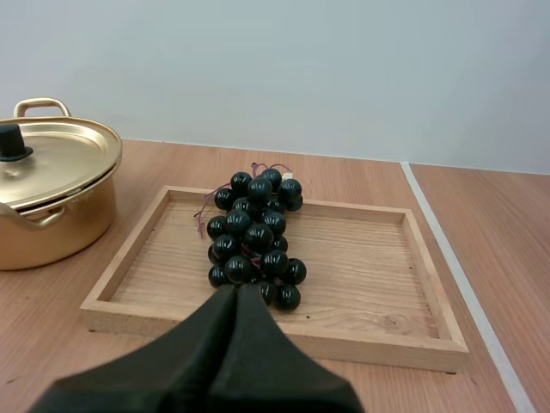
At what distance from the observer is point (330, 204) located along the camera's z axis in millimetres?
342

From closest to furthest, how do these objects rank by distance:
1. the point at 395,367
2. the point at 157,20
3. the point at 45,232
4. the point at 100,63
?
the point at 395,367
the point at 45,232
the point at 157,20
the point at 100,63

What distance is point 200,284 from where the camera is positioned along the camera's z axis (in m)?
0.268

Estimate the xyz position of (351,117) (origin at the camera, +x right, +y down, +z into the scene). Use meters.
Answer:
(0.099, -0.122, 0.445)

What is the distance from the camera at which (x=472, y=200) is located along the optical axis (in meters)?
0.405

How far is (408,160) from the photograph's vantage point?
47.5cm

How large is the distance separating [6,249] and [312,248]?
24.7cm

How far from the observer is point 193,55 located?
1.358ft

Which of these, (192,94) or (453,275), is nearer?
(453,275)

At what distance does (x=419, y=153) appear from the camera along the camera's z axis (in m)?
0.467

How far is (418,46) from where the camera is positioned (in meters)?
0.387

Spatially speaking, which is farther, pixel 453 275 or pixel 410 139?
pixel 410 139

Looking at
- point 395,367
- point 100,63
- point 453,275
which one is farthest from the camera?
point 100,63

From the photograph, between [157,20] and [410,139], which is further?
[410,139]

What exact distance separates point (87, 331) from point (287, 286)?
14.7 cm

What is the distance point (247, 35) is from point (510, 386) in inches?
16.33

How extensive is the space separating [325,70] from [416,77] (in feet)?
0.367

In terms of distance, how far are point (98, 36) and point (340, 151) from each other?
1.128ft

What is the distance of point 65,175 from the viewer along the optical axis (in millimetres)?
269

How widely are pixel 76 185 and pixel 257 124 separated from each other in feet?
0.857

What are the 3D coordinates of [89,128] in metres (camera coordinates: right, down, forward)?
(-0.191, -0.082, 0.337)

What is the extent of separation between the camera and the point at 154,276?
272 mm

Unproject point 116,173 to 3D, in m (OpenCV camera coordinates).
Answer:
(-0.200, -0.044, 0.412)
